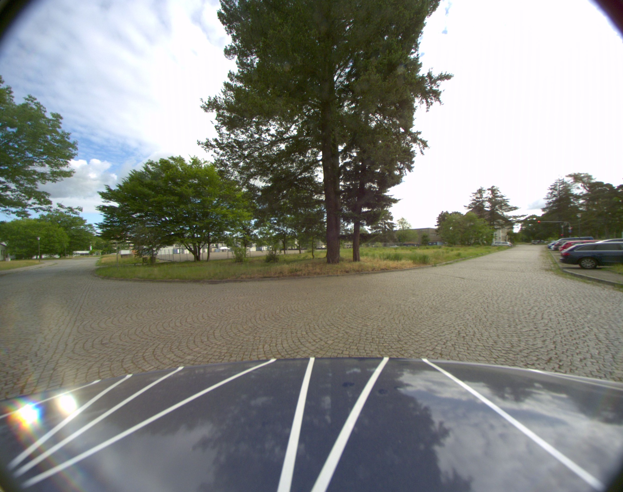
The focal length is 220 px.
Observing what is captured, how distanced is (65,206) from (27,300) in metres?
21.4

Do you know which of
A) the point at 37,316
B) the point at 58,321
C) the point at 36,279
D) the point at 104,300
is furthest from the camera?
the point at 36,279

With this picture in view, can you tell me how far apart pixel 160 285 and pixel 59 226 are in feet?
318

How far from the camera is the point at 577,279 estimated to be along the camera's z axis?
9.92 metres

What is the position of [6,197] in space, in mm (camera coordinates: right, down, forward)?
(-28629, -4774, 20444)

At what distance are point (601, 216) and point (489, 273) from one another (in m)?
64.1

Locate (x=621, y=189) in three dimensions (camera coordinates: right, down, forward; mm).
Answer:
(62217, -11928, 44063)

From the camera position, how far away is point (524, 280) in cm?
963

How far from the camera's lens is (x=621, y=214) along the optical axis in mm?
43453

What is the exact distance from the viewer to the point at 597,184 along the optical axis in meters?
47.3

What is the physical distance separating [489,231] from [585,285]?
61.5 meters

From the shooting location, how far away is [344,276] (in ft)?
41.0

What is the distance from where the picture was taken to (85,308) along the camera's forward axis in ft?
22.5

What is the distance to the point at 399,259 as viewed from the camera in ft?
59.8

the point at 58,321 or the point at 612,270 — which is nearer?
the point at 58,321

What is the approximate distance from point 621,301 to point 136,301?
14957mm

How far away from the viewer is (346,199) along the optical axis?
1512cm

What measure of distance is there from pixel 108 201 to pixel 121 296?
17327 millimetres

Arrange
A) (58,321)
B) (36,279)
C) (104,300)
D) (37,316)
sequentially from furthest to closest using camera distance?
(36,279) > (104,300) > (37,316) > (58,321)

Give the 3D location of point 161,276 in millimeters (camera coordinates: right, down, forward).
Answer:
(-8984, 1678, 13005)

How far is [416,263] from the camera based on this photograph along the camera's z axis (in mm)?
16082

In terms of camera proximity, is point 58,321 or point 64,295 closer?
point 58,321

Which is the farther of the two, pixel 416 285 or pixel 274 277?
pixel 274 277
